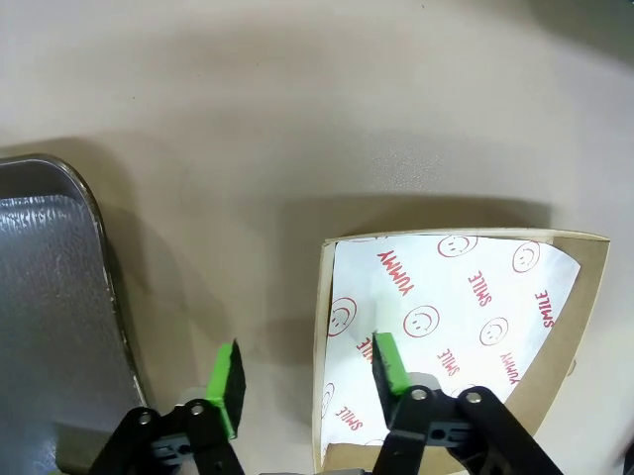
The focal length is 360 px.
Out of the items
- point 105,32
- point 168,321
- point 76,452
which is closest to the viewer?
point 105,32

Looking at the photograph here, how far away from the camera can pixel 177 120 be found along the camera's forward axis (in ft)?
0.41

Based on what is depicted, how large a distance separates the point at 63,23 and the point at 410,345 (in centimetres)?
21.7

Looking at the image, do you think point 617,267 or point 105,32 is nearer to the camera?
point 105,32

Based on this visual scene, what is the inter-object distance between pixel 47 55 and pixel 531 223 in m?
0.23

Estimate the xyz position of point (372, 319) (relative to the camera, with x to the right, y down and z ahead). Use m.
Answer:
(0.025, 0.034, 0.156)

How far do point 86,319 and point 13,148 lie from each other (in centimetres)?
8.9

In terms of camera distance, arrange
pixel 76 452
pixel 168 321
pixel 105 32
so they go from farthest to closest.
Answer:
pixel 76 452
pixel 168 321
pixel 105 32

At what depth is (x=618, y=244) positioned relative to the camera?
0.16 meters

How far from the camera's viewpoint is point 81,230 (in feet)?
0.43

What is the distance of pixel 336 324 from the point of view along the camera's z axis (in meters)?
0.15

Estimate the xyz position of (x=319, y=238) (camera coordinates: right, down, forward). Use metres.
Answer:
(0.001, -0.001, 0.144)

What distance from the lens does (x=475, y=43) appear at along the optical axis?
0.397 feet

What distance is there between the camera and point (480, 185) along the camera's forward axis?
0.14 metres

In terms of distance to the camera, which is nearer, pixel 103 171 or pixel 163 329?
pixel 103 171

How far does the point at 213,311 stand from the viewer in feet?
0.50

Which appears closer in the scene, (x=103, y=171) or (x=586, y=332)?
(x=103, y=171)

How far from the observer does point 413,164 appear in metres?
0.14

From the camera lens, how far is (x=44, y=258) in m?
0.13

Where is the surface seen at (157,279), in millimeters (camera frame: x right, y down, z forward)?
(-69, 16, 144)

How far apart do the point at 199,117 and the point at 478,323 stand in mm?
157

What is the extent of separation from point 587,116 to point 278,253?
0.16m

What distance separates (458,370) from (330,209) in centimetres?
11.2
